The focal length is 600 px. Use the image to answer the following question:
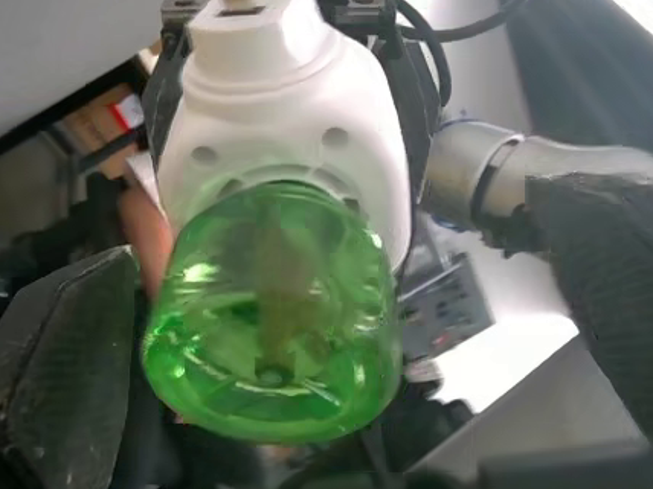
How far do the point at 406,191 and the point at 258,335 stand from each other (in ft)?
0.161

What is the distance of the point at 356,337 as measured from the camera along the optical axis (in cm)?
9.5

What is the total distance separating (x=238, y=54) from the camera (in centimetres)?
10.3

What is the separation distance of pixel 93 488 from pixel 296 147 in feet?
0.215

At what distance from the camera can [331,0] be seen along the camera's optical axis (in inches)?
6.67

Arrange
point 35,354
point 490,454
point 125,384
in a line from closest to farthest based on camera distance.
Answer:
point 35,354 < point 125,384 < point 490,454

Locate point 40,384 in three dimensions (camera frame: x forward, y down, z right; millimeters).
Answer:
(73, 17, -35)

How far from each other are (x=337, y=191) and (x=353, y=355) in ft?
0.115

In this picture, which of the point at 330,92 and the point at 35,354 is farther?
the point at 330,92

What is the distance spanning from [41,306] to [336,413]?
0.048 metres

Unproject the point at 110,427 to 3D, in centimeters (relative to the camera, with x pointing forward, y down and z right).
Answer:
(9.1, 2.8, -3.3)

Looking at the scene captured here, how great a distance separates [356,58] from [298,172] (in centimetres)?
2.6

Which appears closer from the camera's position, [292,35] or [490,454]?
[292,35]

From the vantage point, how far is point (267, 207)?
0.342 ft

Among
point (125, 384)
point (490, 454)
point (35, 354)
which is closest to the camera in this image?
point (35, 354)

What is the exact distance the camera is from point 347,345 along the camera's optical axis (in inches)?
3.75

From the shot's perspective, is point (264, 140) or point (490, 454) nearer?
point (264, 140)

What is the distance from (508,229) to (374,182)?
23.5 centimetres

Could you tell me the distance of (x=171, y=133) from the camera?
0.115 metres

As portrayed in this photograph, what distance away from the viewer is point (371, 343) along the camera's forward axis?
0.317ft

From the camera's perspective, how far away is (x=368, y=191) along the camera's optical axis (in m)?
0.120

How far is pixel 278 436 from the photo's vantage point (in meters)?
0.099

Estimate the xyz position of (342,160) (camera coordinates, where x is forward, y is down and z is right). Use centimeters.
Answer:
(11.5, -1.6, 0.3)
